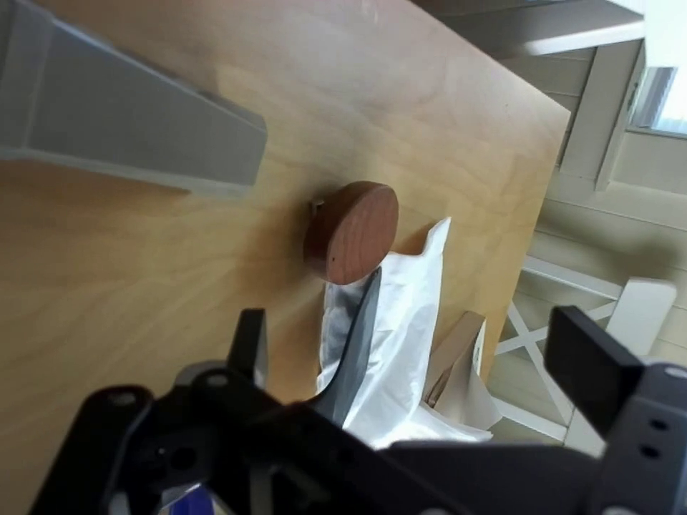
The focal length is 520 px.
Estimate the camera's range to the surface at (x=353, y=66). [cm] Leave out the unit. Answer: 27.6
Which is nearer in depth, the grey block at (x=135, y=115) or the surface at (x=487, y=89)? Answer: grey block at (x=135, y=115)
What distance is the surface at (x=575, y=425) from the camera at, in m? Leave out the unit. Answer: 1.139
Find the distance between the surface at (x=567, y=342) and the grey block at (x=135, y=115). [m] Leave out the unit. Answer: 0.130
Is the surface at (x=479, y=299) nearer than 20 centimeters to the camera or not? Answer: nope
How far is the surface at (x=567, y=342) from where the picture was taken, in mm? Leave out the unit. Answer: 151
